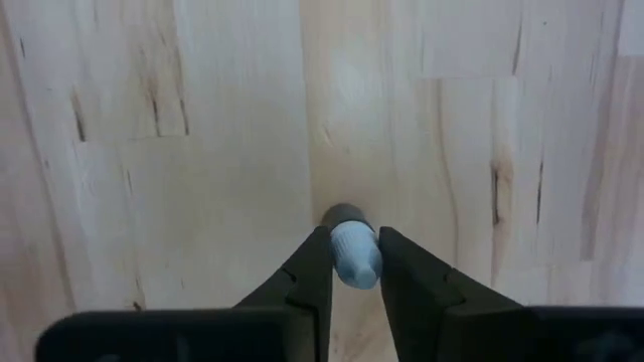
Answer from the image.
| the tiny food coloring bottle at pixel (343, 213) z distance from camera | 13 centimeters |
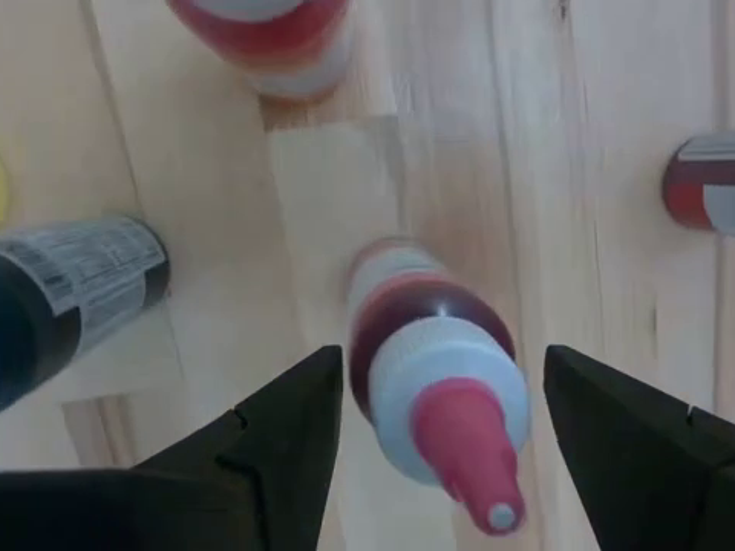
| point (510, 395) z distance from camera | 8 centimeters |
